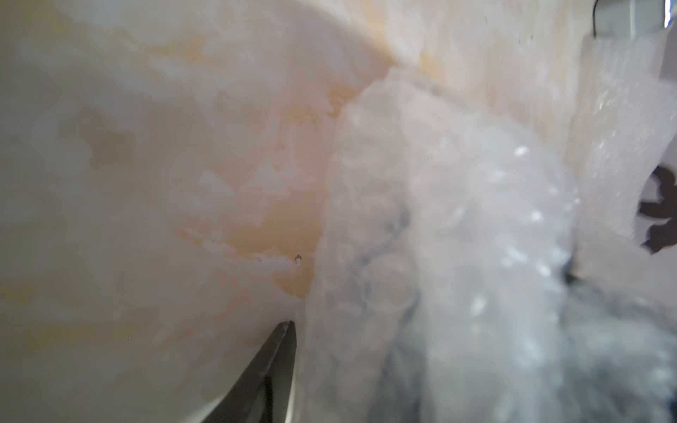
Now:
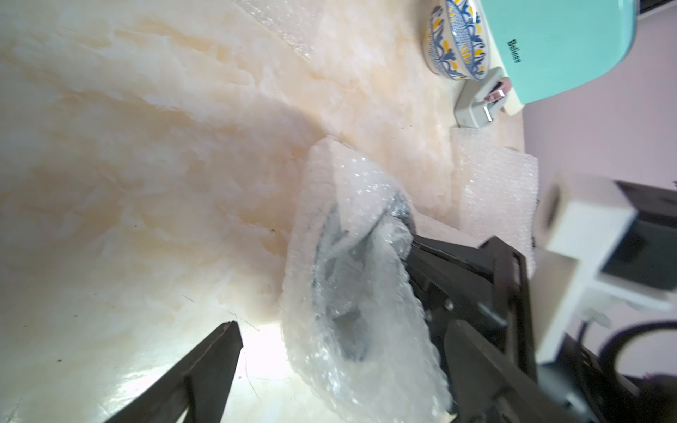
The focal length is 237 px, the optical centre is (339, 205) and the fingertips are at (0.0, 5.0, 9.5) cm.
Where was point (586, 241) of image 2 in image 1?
out of view
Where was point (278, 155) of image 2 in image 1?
[302, 107]
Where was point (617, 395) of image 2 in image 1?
out of view
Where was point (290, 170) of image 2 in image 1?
[328, 138]
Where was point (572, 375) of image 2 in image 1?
out of view
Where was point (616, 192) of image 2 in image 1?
out of view
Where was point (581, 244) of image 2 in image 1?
out of view
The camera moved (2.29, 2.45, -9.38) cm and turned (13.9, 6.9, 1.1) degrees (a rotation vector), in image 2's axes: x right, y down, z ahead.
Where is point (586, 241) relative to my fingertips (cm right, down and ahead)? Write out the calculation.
Same point in image 1: out of view, so can't triangulate
Depth ≈ 10.0 cm
Right of the camera = (x − centre x) × depth ÷ focal length = (586 − 339) × 10.0 ÷ 237 = 10.4 cm
Down from the camera = (y − centre y) × depth ÷ focal length = (241 − 205) × 10.0 ÷ 237 = 1.5 cm
Offset = (right, down, depth) − fingertips = (10.4, 1.5, 10.0) − (0.0, 5.0, 9.5) = (10.4, -3.5, 0.5) cm
Between the fingers? no
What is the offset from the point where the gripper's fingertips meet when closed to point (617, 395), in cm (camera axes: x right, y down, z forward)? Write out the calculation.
Same point in image 1: out of view, so can't triangulate
Depth ≈ 13.5 cm
Right of the camera ≈ 15.9 cm
Down from the camera ≈ 10.2 cm
Offset = (right, down, depth) − fingertips = (15.9, 10.2, 13.5) − (0.0, 5.0, 9.5) = (15.9, 5.2, 4.0) cm
Between the fingers? no
